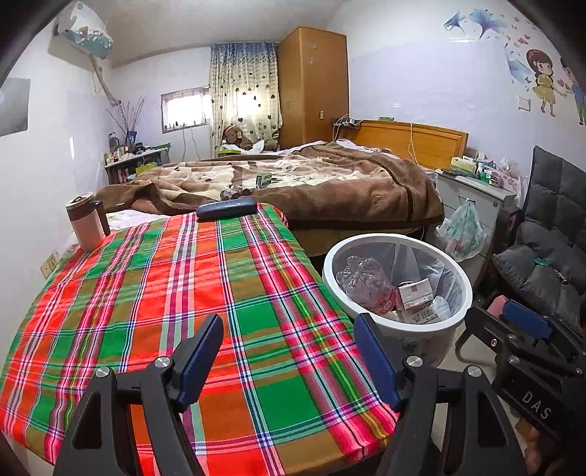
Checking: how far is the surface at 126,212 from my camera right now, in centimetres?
75.7 centimetres from the camera.

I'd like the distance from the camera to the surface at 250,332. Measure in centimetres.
Estimated at 22.6 centimetres.

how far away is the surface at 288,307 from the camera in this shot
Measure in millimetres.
Somewhere near 261 millimetres.

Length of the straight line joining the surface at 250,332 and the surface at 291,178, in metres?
Roughly 0.997 metres.

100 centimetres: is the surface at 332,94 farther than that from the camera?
yes

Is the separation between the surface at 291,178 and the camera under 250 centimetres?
yes

